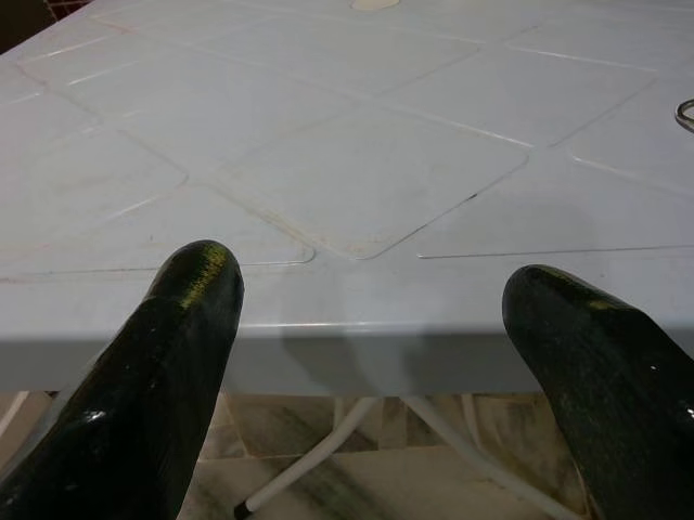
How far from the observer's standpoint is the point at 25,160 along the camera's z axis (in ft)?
0.84

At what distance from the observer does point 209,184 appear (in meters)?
0.21

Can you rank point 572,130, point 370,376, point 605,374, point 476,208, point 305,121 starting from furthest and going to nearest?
point 305,121, point 572,130, point 476,208, point 370,376, point 605,374

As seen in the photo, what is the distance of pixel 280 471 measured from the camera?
823 mm

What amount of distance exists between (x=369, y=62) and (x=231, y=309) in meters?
0.25

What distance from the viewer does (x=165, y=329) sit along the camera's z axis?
6.6 cm

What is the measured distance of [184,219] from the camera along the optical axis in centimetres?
19.2

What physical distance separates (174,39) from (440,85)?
269 millimetres

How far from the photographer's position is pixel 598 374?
6.9 cm

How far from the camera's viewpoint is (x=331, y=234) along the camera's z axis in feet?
0.57

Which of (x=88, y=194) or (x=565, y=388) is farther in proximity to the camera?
(x=88, y=194)

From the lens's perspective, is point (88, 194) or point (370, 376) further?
point (88, 194)

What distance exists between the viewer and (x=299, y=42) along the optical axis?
34.5 centimetres

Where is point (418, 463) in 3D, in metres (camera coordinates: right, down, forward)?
(0.126, 0.376, 0.818)

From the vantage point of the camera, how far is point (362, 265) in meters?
0.16

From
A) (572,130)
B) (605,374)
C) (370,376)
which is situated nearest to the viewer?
(605,374)

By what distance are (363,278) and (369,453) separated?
2.517ft

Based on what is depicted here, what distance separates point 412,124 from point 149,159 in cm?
14.1

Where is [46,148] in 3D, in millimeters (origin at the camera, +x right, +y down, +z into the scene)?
(-182, -67, 264)

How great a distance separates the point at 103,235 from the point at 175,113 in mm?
118

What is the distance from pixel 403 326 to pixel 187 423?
7.9 centimetres

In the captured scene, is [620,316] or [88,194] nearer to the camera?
[620,316]

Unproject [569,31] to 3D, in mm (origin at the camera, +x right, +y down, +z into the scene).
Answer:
(150, -156, 298)
